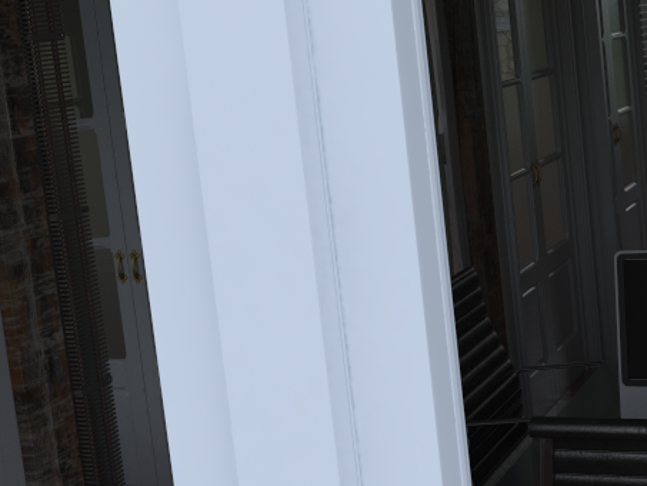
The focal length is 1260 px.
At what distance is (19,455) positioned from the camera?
2733 mm

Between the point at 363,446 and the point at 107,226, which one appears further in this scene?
the point at 107,226

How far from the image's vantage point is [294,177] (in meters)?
0.71

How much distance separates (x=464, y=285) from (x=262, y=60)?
10.9ft

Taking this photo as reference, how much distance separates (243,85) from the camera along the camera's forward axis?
71 cm

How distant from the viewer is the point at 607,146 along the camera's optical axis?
20.7 feet

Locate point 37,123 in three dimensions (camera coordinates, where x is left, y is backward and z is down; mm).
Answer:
(624, -2780, -262)

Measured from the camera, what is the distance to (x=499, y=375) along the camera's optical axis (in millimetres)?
4030

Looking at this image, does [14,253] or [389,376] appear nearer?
[389,376]

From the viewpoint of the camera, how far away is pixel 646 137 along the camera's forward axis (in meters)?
7.70

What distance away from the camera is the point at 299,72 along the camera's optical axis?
701mm

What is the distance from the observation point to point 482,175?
5015 mm

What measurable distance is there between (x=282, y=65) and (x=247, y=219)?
92mm

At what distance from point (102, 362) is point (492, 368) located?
150cm

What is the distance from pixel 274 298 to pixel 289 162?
81mm

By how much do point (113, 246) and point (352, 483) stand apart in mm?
3884

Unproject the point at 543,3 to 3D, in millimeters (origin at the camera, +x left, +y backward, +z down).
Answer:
(-1062, -6026, -1155)

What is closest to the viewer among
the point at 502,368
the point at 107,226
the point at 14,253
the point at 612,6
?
the point at 14,253

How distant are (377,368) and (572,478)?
1915 mm

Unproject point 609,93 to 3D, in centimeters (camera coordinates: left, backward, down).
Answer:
(-160, -701, -84)

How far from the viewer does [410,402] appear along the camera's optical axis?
722mm

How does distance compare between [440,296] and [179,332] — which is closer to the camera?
[440,296]

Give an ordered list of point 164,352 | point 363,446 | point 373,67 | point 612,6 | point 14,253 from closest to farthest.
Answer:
point 373,67 → point 363,446 → point 164,352 → point 14,253 → point 612,6
